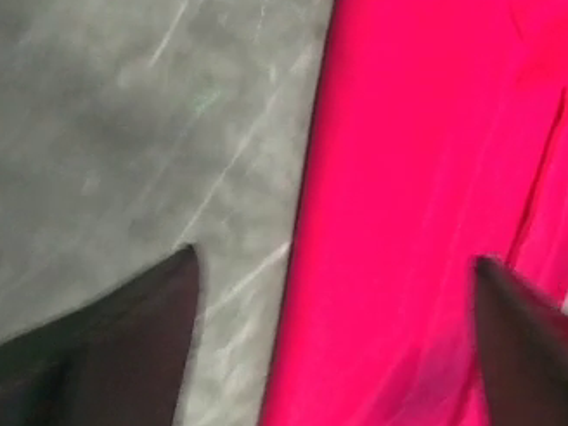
If you stretched a string from the spot at pixel (122, 2) straight to the spot at pixel (156, 338), how long would it be? About 3.8 inches
dist the spot at pixel (288, 70) to the spot at pixel (478, 78)? About 3.9 inches
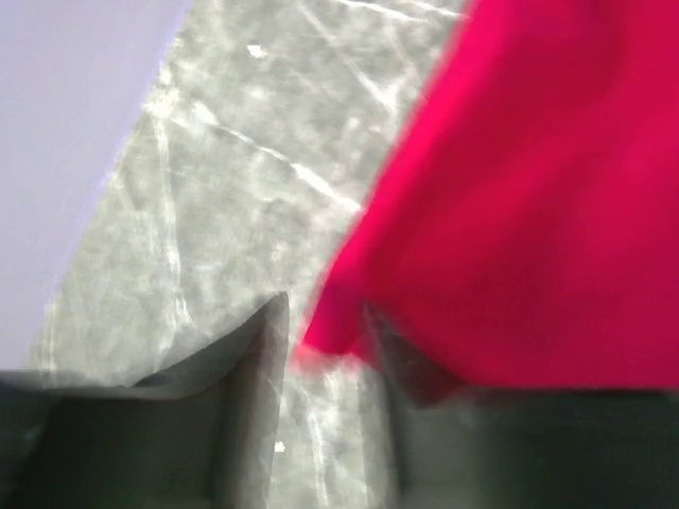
If you stretched a string from the spot at pixel (96, 147) straight to the spot at pixel (675, 172), how long would it be? About 15.2 inches
dist the spot at pixel (74, 284) to the spot at pixel (475, 102)? About 15.3 inches
